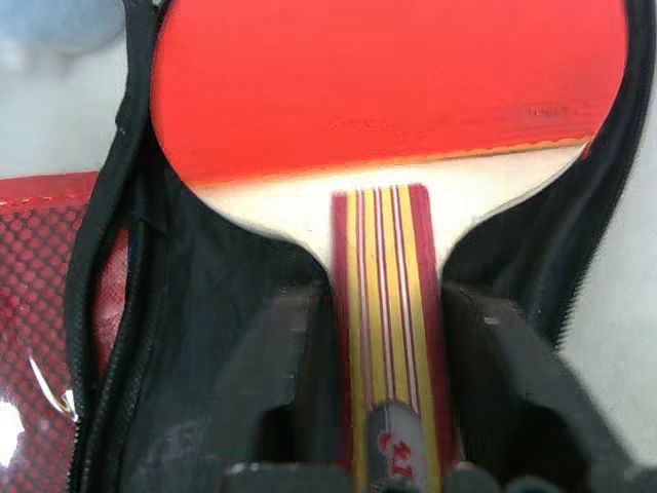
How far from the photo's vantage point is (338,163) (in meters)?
0.109

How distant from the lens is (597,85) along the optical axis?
0.347 ft

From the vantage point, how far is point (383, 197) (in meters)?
0.101

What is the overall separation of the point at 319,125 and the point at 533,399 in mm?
86

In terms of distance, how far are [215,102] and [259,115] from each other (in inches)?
0.54

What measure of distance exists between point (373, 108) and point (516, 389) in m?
0.082

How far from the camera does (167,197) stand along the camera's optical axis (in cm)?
15.1

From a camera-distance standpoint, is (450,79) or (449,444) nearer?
(449,444)

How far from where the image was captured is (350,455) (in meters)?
0.081

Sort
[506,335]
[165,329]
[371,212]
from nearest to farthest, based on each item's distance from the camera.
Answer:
[506,335] → [371,212] → [165,329]

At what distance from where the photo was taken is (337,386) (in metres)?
0.084

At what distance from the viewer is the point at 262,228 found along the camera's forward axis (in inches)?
4.20

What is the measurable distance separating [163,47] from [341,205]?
0.077 metres

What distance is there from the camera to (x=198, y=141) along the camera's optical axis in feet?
0.380

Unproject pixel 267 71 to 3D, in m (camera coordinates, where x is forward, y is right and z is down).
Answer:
(0.117, -0.016, -0.051)

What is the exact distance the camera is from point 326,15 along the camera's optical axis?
11.8 centimetres

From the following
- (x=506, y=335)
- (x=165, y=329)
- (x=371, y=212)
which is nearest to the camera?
(x=506, y=335)

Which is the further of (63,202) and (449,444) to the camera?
(63,202)

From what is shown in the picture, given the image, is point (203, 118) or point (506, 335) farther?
point (203, 118)

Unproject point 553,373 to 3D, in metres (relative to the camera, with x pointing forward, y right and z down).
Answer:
(0.062, 0.036, 0.020)

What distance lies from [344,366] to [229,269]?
6.7 centimetres

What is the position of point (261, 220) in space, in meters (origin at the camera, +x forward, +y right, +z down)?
(0.106, -0.016, -0.007)

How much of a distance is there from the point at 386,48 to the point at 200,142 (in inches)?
2.30
